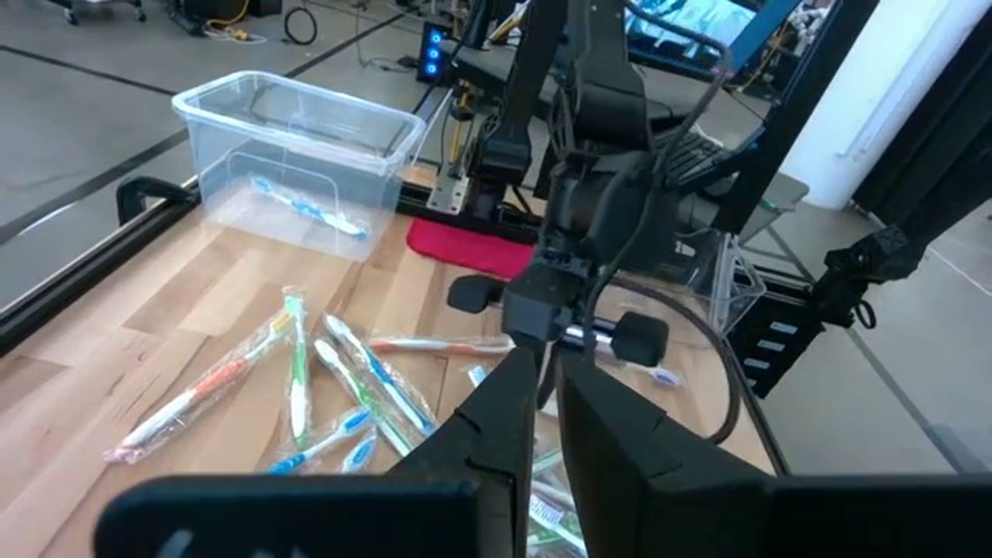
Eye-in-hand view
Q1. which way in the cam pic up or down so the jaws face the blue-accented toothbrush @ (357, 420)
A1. down

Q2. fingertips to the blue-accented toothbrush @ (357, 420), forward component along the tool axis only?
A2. 0.269 m

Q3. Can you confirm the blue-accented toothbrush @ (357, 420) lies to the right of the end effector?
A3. no

